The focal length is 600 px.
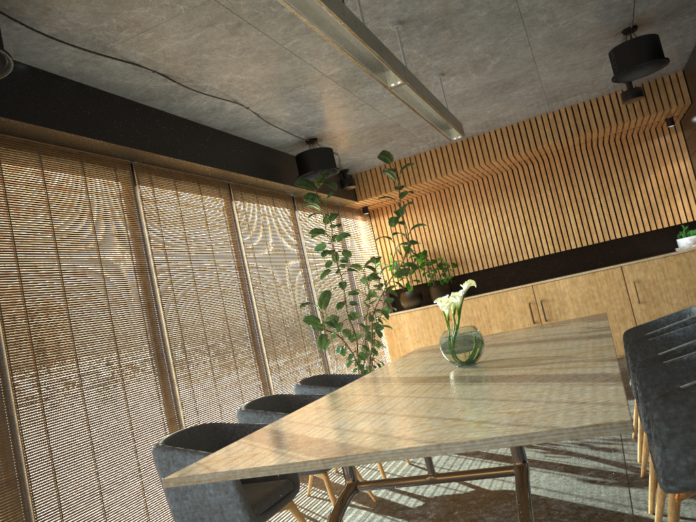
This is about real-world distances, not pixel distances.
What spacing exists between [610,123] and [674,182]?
1.55m

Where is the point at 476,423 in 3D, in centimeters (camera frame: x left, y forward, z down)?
(-48, 224, 60)

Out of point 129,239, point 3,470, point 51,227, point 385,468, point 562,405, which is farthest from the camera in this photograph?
point 385,468

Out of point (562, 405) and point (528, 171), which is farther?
point (528, 171)

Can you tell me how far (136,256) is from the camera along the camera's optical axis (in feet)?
16.0

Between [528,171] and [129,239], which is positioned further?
[528,171]

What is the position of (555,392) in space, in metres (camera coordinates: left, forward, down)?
(-0.85, 2.48, 0.54)

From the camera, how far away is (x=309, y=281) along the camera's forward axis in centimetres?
766

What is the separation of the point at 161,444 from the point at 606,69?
619 cm

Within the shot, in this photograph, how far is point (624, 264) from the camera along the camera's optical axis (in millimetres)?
8338

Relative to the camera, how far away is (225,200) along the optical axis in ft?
20.7

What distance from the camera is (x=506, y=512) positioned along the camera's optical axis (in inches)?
149

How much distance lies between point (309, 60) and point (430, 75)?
1451 mm

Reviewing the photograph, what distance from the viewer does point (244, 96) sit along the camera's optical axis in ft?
17.5

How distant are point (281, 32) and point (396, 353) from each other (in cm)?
625

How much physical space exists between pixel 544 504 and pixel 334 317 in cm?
381

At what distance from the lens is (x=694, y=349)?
10.5ft

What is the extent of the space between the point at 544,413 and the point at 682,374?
1236mm

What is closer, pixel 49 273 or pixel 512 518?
pixel 512 518

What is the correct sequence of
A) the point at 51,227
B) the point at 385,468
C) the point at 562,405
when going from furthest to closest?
the point at 385,468 → the point at 51,227 → the point at 562,405

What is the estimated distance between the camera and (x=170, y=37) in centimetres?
406

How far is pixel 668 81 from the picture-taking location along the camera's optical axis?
25.1 feet

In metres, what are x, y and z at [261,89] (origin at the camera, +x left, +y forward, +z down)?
(0.76, 5.26, -1.50)
